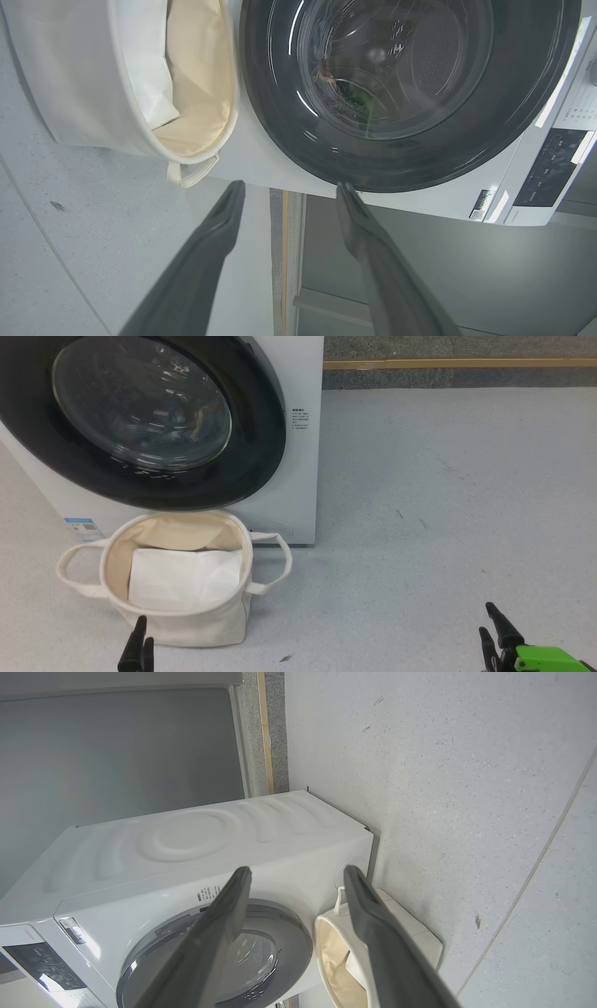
Input: how far away is point (360, 778) from the camera in this shot
A rough figure will do.
Output: 25 inches.
Input: From the camera, how far is the plain grey wall panel at (117, 751)? A rough figure will do.
Output: 39 inches.
Input: Depth check: which is nearer the camera, point (318, 924) or point (153, 743)?
Output: Point (318, 924).
Input: Can you measure the plain grey wall panel at (117, 751) to point (153, 743)? A rough figure will do.
Output: 6 inches.
